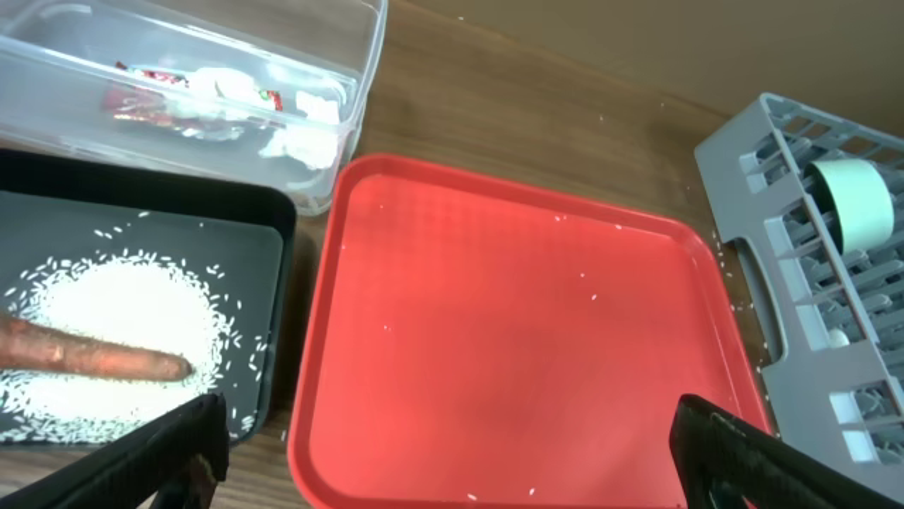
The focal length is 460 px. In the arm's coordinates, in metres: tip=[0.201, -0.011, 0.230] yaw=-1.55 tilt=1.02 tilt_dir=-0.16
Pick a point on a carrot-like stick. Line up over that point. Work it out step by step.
Carrot-like stick: pixel (38, 348)
Spot straight below the gripper: (341, 491)
Offset right in the picture ≈ -0.191 m
Offset up in the picture ≈ 0.070 m
Picture right, in the arm's axes = (cos(yaw), sin(yaw)) = (cos(-1.55), sin(-1.55)) = (0.021, -1.000)
Picture up, in the arm's axes = (-sin(yaw), cos(yaw)) = (1.000, 0.021)
Move = offset right · picture right + offset up · picture up = -0.191 · (0.021, -1.000) + 0.070 · (1.000, 0.021) = (0.066, 0.192) m
Target = tip + move = (0.201, -0.011) + (0.066, 0.192) = (0.267, 0.181) m
Distance to move = √(0.066² + 0.192²) = 0.203 m
Lined up before moving (within 0.02 m)? 0.203 ≥ 0.02, so no
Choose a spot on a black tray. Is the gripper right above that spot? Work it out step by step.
Black tray: pixel (67, 198)
Spot straight below the gripper: (341, 491)
Offset right in the picture ≈ -0.221 m
Offset up in the picture ≈ 0.183 m
Picture right, in the arm's axes = (cos(yaw), sin(yaw)) = (cos(-1.55), sin(-1.55)) = (0.021, -1.000)
Picture up, in the arm's axes = (-sin(yaw), cos(yaw)) = (1.000, 0.021)
Move = offset right · picture right + offset up · picture up = -0.221 · (0.021, -1.000) + 0.183 · (1.000, 0.021) = (0.178, 0.225) m
Target = tip + move = (0.201, -0.011) + (0.178, 0.225) = (0.379, 0.214) m
Distance to move = √(0.178² + 0.225²) = 0.287 m
Lined up (within 0.02 m)? 0.287 ≥ 0.02, so no
